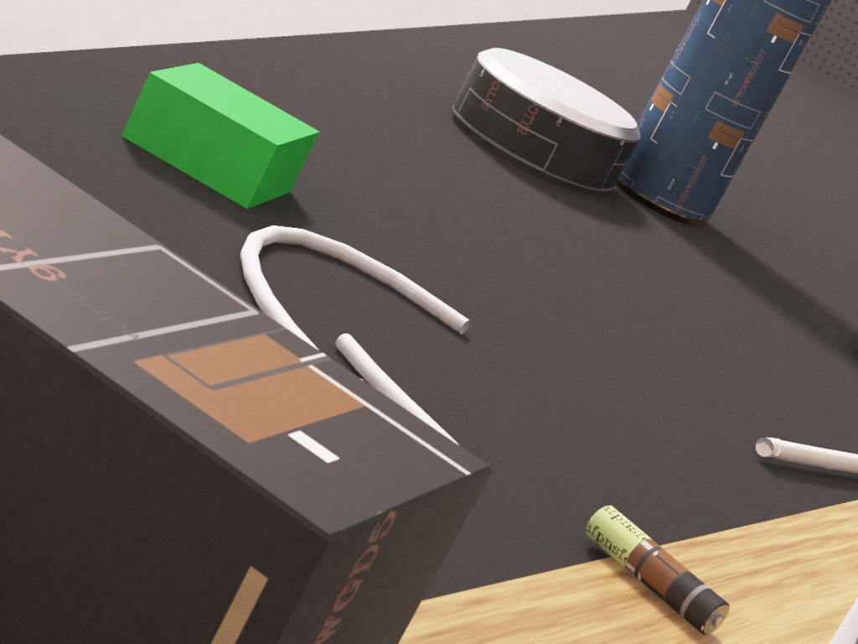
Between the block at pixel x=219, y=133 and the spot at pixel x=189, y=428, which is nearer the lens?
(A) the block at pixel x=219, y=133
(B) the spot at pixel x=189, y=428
B
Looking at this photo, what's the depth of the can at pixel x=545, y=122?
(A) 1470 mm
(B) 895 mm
B
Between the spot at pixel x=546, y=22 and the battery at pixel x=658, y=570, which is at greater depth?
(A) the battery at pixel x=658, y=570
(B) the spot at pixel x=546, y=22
B
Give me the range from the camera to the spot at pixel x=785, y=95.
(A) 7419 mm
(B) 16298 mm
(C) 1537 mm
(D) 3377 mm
C
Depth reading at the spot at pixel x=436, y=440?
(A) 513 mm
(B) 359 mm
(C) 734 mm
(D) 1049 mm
B
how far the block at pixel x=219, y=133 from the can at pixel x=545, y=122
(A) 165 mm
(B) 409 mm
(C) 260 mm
C
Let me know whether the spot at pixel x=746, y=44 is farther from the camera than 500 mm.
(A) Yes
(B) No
A
